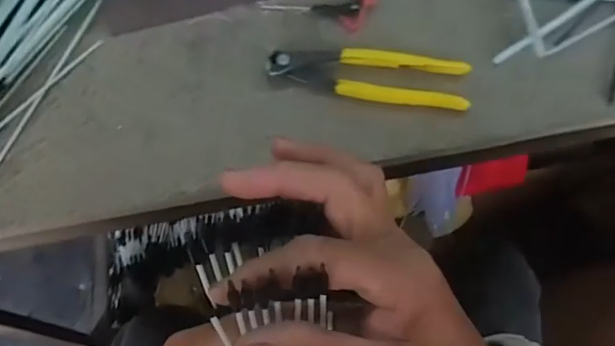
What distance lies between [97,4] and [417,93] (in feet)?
1.008

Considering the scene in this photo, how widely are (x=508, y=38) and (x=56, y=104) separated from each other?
0.390m

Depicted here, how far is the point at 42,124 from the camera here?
397 millimetres

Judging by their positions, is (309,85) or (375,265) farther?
(309,85)

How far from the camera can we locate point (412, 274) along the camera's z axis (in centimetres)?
17.9

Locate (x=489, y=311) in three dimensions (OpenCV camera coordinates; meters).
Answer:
(0.207, 0.158, 0.547)

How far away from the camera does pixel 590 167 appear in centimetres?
107.0

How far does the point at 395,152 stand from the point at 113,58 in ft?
0.856

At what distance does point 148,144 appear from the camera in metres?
0.384

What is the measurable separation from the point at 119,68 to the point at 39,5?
0.293 feet

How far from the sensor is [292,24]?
436 mm

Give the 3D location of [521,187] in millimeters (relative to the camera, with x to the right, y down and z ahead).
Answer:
(515, 35, 1156)

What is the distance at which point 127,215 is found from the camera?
365mm

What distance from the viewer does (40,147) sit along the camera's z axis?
38.8 cm

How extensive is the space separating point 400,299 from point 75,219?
0.912 ft

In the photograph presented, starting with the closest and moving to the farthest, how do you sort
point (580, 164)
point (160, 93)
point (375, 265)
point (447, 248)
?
1. point (375, 265)
2. point (160, 93)
3. point (580, 164)
4. point (447, 248)

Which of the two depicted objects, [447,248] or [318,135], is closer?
[318,135]

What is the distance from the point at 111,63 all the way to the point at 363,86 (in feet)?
0.731

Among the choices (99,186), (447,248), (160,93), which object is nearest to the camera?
(99,186)

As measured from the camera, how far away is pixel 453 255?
1.210m

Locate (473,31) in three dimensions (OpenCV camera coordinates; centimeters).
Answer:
(14.7, -12.5, 42.5)

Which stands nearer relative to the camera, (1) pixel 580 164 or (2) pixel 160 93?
(2) pixel 160 93

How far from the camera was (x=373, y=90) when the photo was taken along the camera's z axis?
0.392 m
